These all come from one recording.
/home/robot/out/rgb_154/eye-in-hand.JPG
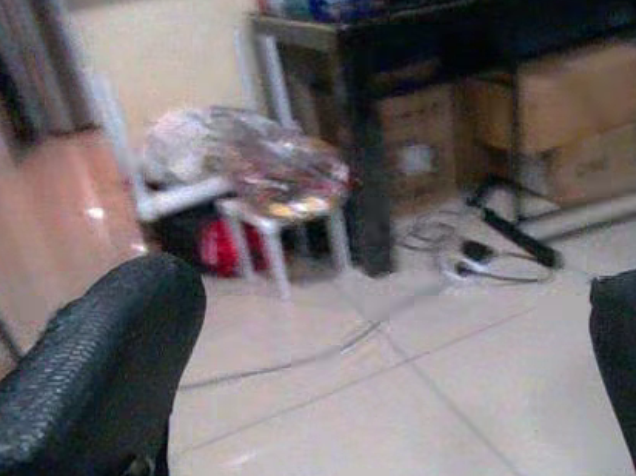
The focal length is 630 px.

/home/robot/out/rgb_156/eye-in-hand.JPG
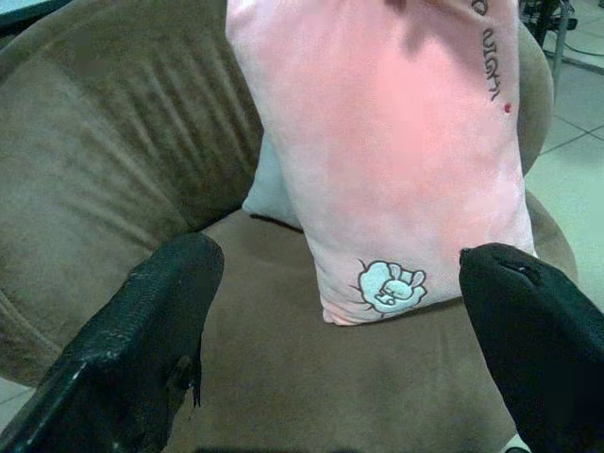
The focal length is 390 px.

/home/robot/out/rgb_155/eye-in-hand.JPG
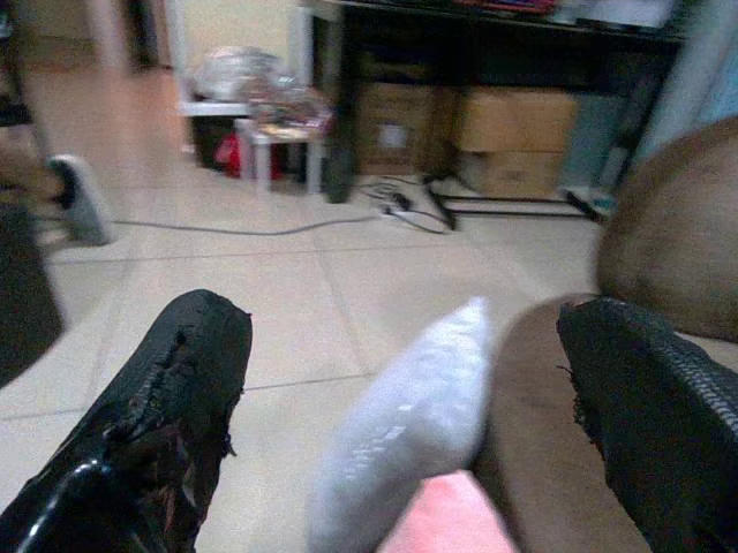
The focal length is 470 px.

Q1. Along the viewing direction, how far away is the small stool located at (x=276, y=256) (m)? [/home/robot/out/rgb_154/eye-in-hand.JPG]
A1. 1.61 m

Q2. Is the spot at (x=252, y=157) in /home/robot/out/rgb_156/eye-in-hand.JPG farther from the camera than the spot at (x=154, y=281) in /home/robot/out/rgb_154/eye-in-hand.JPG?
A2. yes

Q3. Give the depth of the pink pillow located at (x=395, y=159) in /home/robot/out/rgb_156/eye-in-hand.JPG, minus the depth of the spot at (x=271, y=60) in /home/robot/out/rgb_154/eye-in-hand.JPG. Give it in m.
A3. -1.38 m

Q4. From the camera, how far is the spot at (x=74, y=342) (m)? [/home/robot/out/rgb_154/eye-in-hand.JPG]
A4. 0.07 m

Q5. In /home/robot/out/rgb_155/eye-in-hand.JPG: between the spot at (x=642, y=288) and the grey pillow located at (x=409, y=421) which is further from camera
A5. the spot at (x=642, y=288)

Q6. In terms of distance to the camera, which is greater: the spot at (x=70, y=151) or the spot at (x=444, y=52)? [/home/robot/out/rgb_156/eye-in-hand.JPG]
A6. the spot at (x=70, y=151)

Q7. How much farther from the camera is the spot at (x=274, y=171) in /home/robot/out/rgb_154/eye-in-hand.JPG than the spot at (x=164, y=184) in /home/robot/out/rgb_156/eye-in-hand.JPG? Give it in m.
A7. 0.93 m

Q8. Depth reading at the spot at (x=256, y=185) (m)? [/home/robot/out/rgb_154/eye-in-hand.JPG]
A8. 1.56 m

